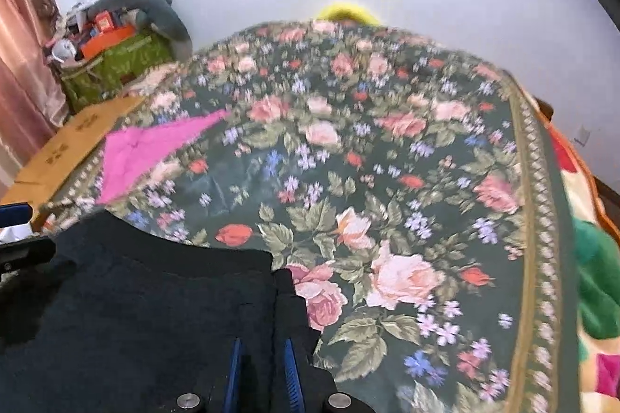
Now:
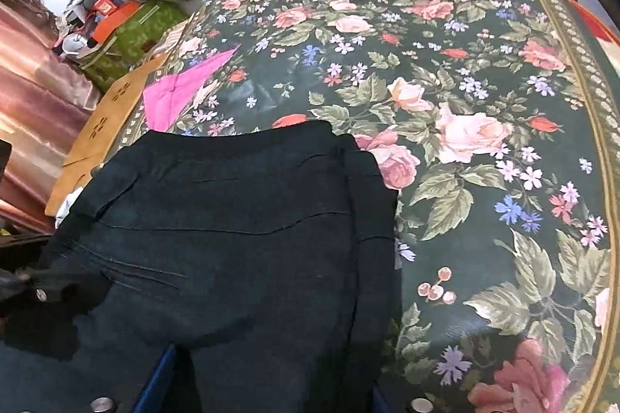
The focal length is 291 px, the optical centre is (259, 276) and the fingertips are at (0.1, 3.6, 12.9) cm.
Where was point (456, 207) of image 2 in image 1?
[370, 356]
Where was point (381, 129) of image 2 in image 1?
[319, 263]
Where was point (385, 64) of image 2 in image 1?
[340, 190]
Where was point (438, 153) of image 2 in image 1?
[366, 294]
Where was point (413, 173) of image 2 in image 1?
[338, 312]
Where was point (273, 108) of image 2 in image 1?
[224, 212]
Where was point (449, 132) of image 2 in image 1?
[382, 274]
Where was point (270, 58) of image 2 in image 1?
[234, 156]
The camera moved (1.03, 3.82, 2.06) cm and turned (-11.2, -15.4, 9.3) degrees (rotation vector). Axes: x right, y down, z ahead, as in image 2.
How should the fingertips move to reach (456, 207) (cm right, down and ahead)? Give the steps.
Same point in image 1: (370, 356)
Lens distortion: too large to triangulate
Depth ≈ 12.1 cm
Right of the camera ≈ 10.1 cm
Down from the camera ≈ -3.5 cm
From the fingertips = (right, down, depth) − fingertips = (10.1, -3.5, 12.1) − (0.1, 3.6, 12.9) = (10.0, -7.1, -0.8) cm
Between the fingers? no
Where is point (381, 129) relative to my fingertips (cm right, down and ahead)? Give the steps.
Same point in image 1: (319, 263)
Lens distortion: too large to triangulate
Depth ≈ 16.3 cm
Right of the camera ≈ 8.1 cm
Down from the camera ≈ -9.8 cm
From the fingertips = (right, down, depth) − fingertips = (8.1, -9.8, 16.3) − (0.1, 3.6, 12.9) = (8.0, -13.4, 3.4) cm
Between the fingers? no
